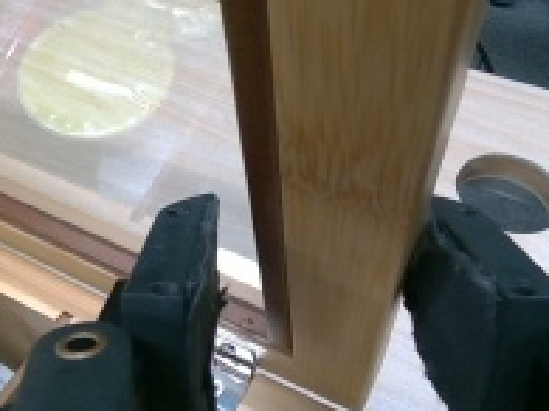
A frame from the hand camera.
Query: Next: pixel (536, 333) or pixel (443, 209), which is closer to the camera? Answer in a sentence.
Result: Pixel (536, 333) and pixel (443, 209) differ in depth, and the closer of them is pixel (536, 333).
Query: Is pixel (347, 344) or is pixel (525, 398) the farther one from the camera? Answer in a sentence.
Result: Between pixel (525, 398) and pixel (347, 344), the one that lies farther from the camera is pixel (347, 344).
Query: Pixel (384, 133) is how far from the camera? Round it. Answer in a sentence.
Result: Seen from the camera, pixel (384, 133) lies at a depth of 0.06m.
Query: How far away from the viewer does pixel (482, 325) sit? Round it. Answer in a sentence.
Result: In camera coordinates, pixel (482, 325) has a depth of 0.07m.
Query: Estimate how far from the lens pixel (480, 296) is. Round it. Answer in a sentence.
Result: The depth at pixel (480, 296) is 0.07m.
